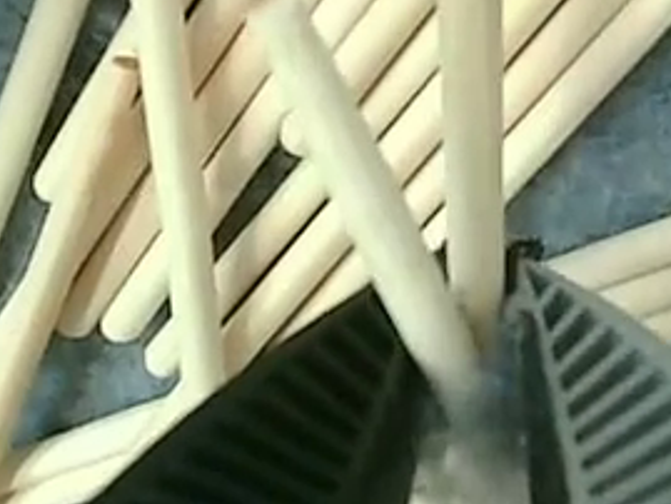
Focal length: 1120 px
Operator: From the camera, how far is pixel (557, 63), in centimetres? Number only.
Robot: 12.5
Operator: Estimate how far from the lens pixel (425, 61) is. (Unit: centimetres) Number only.
Robot: 13.1
Operator: Estimate the camera's range to pixel (347, 355). (Unit: centimetres) Number only.
Robot: 11.5
Operator: Which is the closer of the two, pixel (435, 143) or pixel (612, 407)?
Robot: pixel (612, 407)
Operator: How much more distant from the viewpoint is pixel (125, 422) than pixel (527, 36), in centimetres? Number only.
Robot: 4.3
Operator: Q: distance between pixel (557, 63) and pixel (435, 143), in centimetres? Number only.
Robot: 1.9
Operator: Please determine how far apart pixel (125, 422) and pixel (425, 61) are. (Unit: centimetres) Number only.
Robot: 7.1
